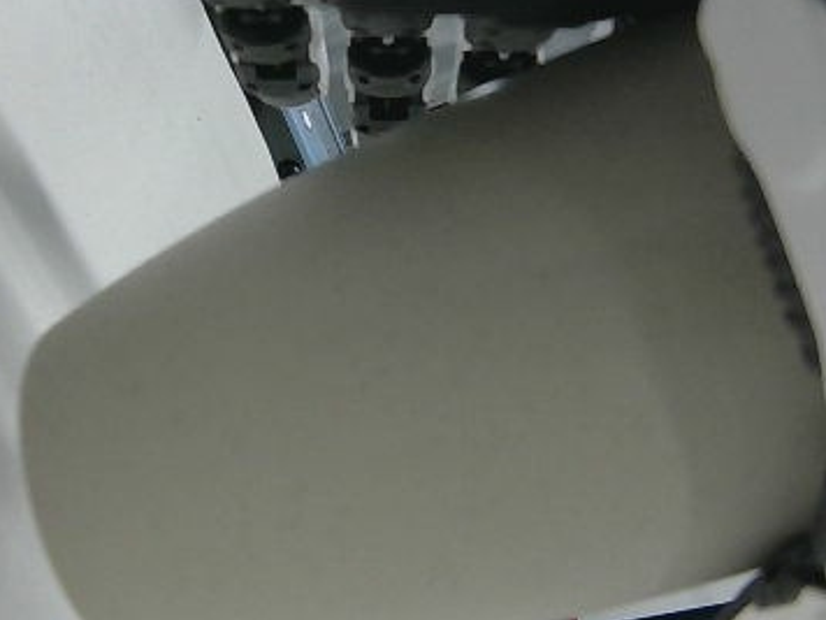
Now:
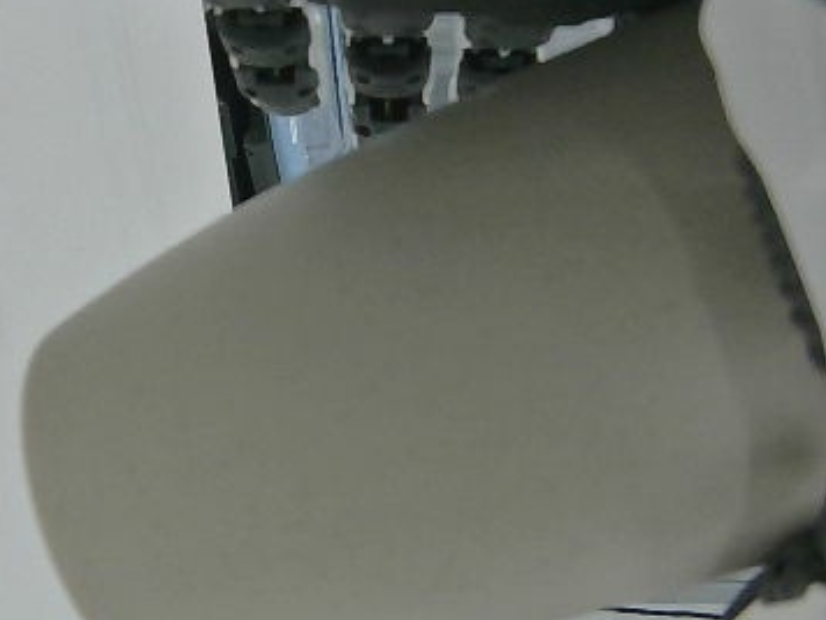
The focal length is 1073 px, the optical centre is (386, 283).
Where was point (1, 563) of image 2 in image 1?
out of view
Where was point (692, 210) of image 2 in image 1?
moved
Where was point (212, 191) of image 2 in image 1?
hidden
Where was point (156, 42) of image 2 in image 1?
hidden
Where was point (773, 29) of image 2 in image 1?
on the gripper
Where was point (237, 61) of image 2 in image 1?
on the gripper
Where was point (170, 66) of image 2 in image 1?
hidden
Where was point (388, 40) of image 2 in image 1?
on the gripper
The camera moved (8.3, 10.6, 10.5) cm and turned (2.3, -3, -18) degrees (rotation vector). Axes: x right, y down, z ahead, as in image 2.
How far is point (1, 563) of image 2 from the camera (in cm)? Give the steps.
In image 1: out of view, so can't triangulate
Estimated depth ≈ 33.7 cm
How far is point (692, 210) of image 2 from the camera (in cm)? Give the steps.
In image 1: it moved, so can't triangulate
Estimated depth ≈ 10.3 cm
